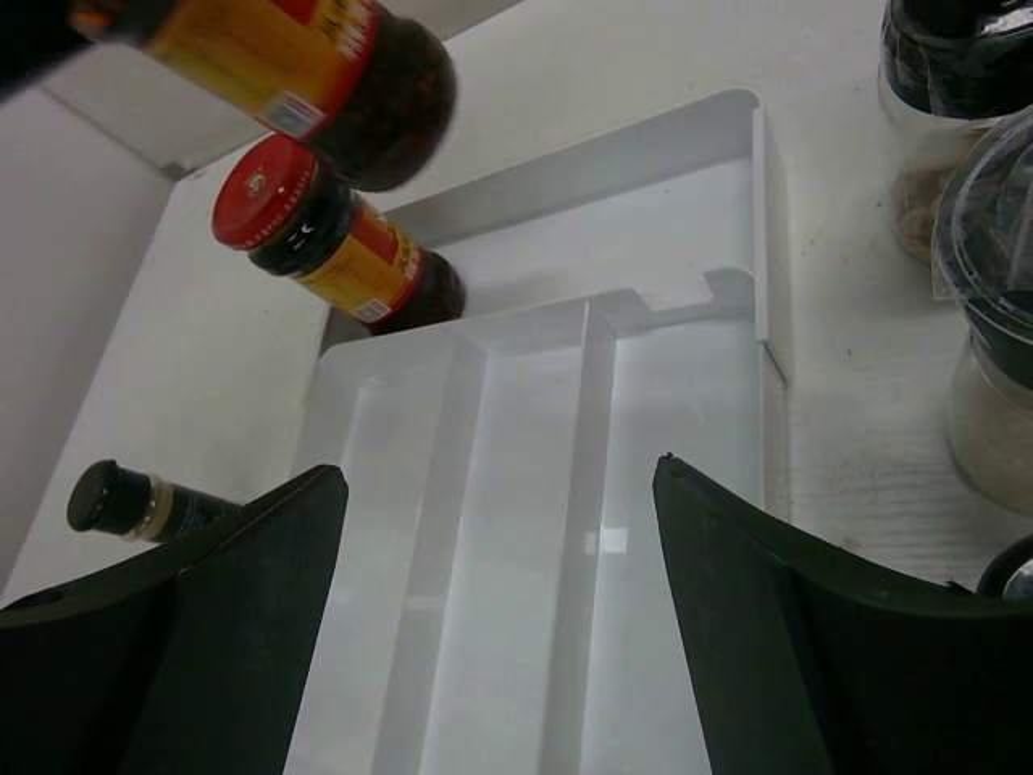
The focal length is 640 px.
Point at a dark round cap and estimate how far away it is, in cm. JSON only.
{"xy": [108, 499], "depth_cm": 34.3}
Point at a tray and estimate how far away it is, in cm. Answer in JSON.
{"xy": [501, 630], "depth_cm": 29.1}
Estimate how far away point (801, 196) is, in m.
0.300
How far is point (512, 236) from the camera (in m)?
0.395
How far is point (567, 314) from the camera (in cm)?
31.1
